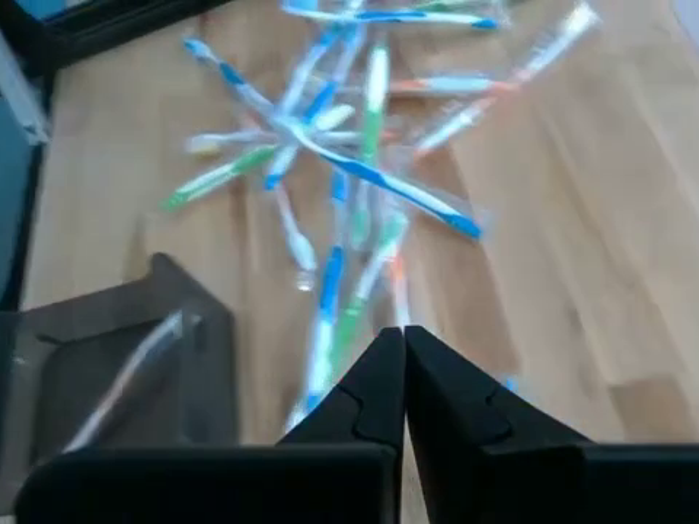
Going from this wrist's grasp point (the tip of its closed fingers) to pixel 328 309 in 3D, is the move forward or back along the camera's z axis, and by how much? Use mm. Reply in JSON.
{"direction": "forward", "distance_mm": 217}

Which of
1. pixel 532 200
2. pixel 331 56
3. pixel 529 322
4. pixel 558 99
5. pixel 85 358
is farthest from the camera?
pixel 331 56

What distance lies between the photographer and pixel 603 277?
0.969 ft

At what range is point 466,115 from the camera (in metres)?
0.37

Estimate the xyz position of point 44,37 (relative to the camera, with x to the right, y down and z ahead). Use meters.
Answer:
(-0.342, -0.253, 0.532)

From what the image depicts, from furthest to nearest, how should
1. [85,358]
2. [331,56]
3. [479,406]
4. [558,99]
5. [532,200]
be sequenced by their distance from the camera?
[331,56] > [85,358] > [558,99] > [532,200] > [479,406]

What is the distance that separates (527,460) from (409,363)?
0.140 feet

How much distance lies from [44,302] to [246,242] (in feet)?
0.66

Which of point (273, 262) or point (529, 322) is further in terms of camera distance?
point (273, 262)

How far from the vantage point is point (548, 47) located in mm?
370

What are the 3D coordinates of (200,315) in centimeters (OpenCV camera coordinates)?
(-10.0, 3.6, 31.9)

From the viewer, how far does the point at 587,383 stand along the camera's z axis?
275mm

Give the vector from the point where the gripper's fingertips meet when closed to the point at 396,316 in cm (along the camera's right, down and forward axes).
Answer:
(1.8, 1.8, 20.7)

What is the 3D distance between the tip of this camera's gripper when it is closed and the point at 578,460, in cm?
7.4

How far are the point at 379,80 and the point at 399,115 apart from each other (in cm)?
3.3

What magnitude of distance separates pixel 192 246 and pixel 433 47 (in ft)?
0.89

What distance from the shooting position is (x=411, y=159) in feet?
1.20

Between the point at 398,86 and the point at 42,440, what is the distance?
0.40m

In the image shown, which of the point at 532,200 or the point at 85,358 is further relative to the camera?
the point at 85,358

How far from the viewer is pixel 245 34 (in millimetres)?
490

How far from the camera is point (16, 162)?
52.0 cm

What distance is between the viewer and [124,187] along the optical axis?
45.2cm

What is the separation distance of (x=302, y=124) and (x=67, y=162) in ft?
0.91

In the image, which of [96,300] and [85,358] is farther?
[85,358]

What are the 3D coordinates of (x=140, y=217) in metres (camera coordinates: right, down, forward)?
(-0.189, -0.040, 0.431)

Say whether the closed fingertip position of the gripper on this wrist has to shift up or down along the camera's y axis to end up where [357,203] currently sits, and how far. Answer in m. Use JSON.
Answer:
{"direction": "up", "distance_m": 0.062}

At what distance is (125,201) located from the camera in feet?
1.46
